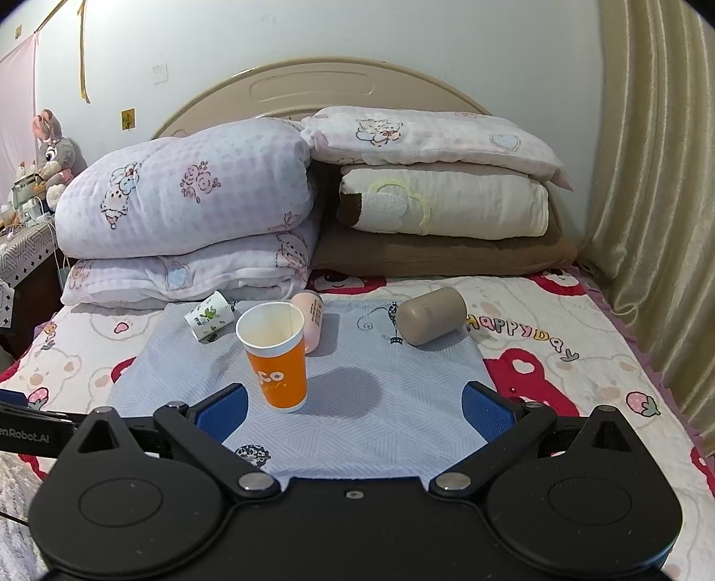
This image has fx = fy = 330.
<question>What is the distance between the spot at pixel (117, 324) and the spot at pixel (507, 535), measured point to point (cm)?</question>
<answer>Roughly 82.4 cm.</answer>
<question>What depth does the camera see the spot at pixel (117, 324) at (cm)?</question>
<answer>Roughly 63.4 cm.</answer>
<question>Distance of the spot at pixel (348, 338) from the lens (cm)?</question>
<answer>Roughly 57.2 cm.</answer>
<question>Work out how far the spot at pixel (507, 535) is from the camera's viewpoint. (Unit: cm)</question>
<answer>Roughly 4.0 cm.</answer>
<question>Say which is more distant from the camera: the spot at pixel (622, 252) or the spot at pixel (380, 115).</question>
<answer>The spot at pixel (622, 252).</answer>
